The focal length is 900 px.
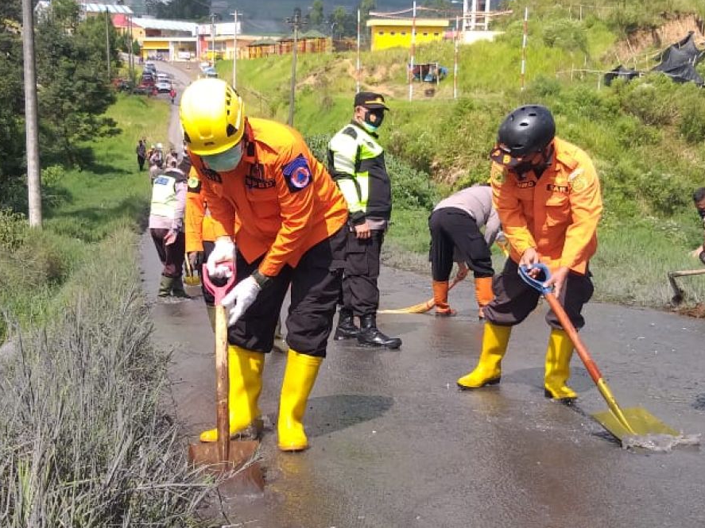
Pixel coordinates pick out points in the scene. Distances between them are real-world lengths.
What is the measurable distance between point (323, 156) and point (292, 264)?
21221 millimetres

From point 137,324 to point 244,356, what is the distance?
44.2 inches

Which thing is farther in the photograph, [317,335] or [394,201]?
[394,201]

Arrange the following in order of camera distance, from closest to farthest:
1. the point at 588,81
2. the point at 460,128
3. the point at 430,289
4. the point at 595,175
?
the point at 595,175, the point at 430,289, the point at 460,128, the point at 588,81

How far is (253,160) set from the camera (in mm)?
4263

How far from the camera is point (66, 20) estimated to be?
68445mm

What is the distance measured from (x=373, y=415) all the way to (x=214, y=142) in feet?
6.74

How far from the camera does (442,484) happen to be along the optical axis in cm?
418

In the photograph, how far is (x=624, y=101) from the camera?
2443cm

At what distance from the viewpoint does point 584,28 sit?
35001 millimetres

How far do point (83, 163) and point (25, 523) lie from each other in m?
45.1

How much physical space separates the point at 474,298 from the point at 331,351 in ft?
10.1

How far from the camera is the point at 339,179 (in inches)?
284

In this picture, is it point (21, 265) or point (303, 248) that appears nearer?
point (303, 248)

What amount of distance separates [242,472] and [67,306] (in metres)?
2.62

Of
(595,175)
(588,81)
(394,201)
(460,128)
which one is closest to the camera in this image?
(595,175)

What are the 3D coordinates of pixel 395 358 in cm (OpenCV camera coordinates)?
(33, 72, 683)

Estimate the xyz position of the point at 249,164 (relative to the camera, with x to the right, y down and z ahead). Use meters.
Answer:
(-0.49, -0.48, 4.29)

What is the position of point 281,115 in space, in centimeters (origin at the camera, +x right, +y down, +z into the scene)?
(-386, -810, 4883)

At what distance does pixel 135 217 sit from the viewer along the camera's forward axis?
2310 centimetres

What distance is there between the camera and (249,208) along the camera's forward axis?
453 cm

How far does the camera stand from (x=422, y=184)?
20769 mm

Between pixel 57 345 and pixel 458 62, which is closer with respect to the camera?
pixel 57 345
